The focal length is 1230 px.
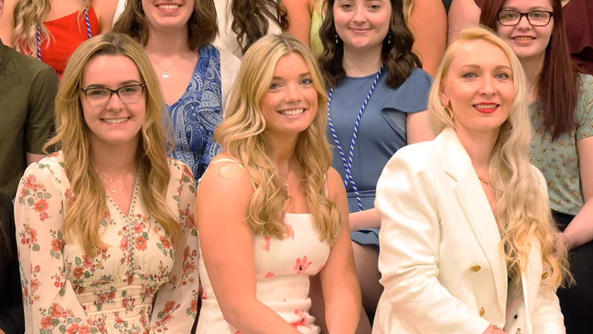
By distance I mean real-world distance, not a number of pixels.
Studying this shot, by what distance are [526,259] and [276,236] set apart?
0.51 m

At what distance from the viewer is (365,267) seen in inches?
112

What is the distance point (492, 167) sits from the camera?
257cm

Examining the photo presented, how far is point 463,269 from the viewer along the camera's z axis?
97.2 inches

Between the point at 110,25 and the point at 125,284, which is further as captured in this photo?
the point at 110,25

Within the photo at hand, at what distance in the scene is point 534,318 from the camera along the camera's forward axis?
2550 mm

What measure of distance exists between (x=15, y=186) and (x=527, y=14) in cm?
131

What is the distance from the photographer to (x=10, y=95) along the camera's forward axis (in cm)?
300

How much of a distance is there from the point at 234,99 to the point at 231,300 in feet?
1.46

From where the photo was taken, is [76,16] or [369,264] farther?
[76,16]

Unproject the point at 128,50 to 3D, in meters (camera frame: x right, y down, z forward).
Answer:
(-0.35, -0.24, 2.58)

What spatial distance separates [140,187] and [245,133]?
0.82ft

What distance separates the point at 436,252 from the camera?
2472mm

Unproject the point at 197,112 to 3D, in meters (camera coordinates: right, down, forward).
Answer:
(-0.25, -0.13, 3.06)

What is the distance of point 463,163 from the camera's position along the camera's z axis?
250 cm

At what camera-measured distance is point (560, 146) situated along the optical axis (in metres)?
3.00

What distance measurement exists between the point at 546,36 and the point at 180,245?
1041 millimetres

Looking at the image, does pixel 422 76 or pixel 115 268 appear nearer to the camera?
pixel 115 268

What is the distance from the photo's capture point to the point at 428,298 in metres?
2.42

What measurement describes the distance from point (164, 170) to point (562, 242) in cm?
85

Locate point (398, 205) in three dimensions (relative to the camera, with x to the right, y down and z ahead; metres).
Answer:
(0.20, 0.08, 2.47)
